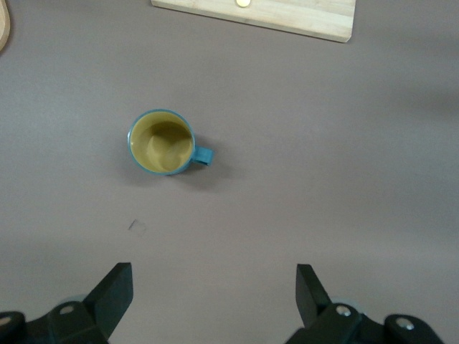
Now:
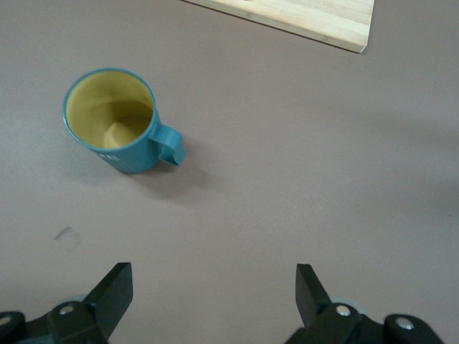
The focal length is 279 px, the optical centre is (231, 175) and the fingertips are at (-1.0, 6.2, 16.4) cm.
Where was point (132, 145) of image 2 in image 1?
[180, 167]
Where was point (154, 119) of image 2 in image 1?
[194, 144]
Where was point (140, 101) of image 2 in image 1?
[173, 121]
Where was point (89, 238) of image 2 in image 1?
[151, 226]
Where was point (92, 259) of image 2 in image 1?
[157, 241]
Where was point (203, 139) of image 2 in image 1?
[223, 138]
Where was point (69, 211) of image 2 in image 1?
[134, 208]
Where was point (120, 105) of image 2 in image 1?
[158, 125]
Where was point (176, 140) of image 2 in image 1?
[210, 155]
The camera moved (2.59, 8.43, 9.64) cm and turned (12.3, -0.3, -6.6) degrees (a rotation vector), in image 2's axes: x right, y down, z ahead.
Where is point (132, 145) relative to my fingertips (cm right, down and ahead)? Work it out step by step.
Same point in image 1: (180, 167)
Lens distortion: small
Without the rotation = (180, 167) rotated by (-12.3, 0.3, 6.6) degrees = (179, 221)
Disparity in y = 221 - 145 = 76 px
Pixels from centre = 221 - 175 = 46 px
Depth = (focal length * move down - pixels from centre * move ahead) / disparity = (279 * 8.43 - 46 * 9.64) / 76 = (2351.97 - 443.44) / 76 = 1908.53 / 76 = 25.1 cm
Right of the camera = (x - centre x) * depth / focal length = (132 - 231) * 25.1 / 279 = -8.9 cm
Down from the camera = (y - centre y) * depth / focal length = (145 - 175) * 25.1 / 279 = -2.7 cm
From the fingertips = (right, down, depth) - fingertips = (-8.9, -2.7, 25.1) - (-1.0, 6.2, 16.4) = (-7.9, -8.9, 8.7) cm
Would the fingertips close on that exact spot? no
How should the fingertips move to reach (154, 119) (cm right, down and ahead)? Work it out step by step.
Same point in image 1: (194, 144)
Lens distortion: small
Without the rotation = (194, 144) rotated by (-12.3, 0.3, 6.6) degrees = (196, 200)
Disparity in y = 200 - 119 = 81 px
Pixels from centre = 200 - 175 = 25 px
Depth = (focal length * move down - pixels from centre * move ahead) / disparity = (279 * 8.43 - 25 * 9.64) / 81 = (2351.97 - 241) / 81 = 2110.97 / 81 = 26.1 cm
Right of the camera = (x - centre x) * depth / focal length = (154 - 231) * 26.1 / 279 = -7.2 cm
Down from the camera = (y - centre y) * depth / focal length = (119 - 175) * 26.1 / 279 = -5.2 cm
From the fingertips = (right, down, depth) - fingertips = (-7.2, -5.2, 26.1) - (-1.0, 6.2, 16.4) = (-6.2, -11.4, 9.7) cm
Would the fingertips close on that exact spot? no
